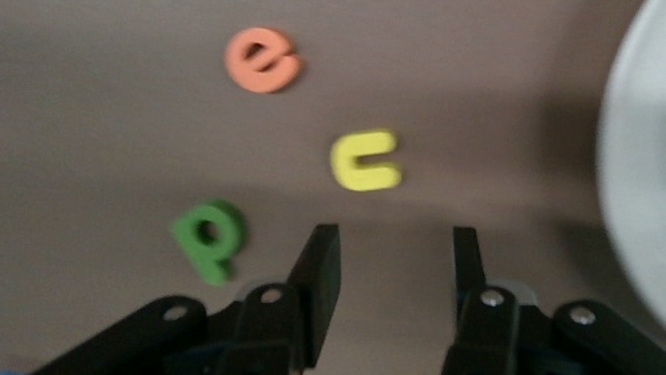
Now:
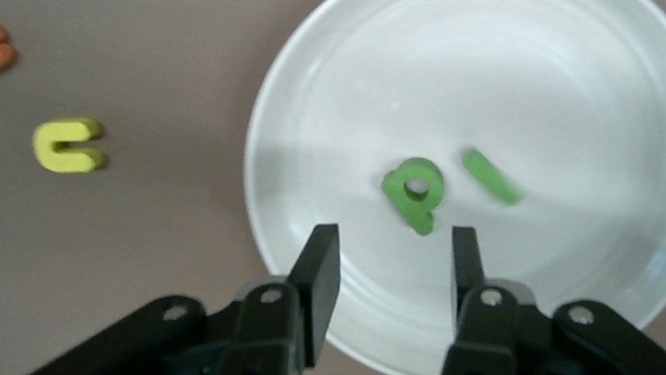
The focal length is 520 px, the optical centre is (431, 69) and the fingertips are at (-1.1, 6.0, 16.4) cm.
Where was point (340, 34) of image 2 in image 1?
out of view
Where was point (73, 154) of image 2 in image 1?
[375, 169]
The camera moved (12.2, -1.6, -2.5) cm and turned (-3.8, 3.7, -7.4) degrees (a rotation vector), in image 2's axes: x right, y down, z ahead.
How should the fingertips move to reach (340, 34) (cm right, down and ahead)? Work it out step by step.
Match in image 1: out of view, so can't triangulate
Estimated depth ≈ 21.2 cm
Right of the camera = (x - centre x) * depth / focal length = (340 - 431) * 21.2 / 520 = -3.7 cm
Down from the camera = (y - centre y) * depth / focal length = (34 - 69) * 21.2 / 520 = -1.4 cm
From the fingertips = (right, down, depth) - fingertips = (-3.7, -1.4, 21.2) - (-1.1, 6.0, 16.4) = (-2.6, -7.4, 4.8) cm
Would the fingertips close on that exact spot? no
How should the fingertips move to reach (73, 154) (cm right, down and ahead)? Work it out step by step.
Match in image 1: (375, 169)
Lens distortion: small
With the camera's turn undone = (375, 169) rotated by (3.8, -3.7, 7.4) degrees = (331, 124)
Shift in x = 331 - 73 = 258 px
Pixels from centre = 331 - 431 = -100 px
Depth = (focal length * move right - pixels from centre * move ahead) / shift = (520 * 12.2 - (-100) * (-2.5)) / 258 = (6344 - 250) / 258 = 6094 / 258 = 23.6 cm
Right of the camera ≈ -16.5 cm
Down from the camera ≈ 3.9 cm
From the fingertips = (right, down, depth) - fingertips = (-16.5, 3.9, 23.6) - (-1.1, 6.0, 16.4) = (-15.4, -2.1, 7.2) cm
Would the fingertips close on that exact spot? no
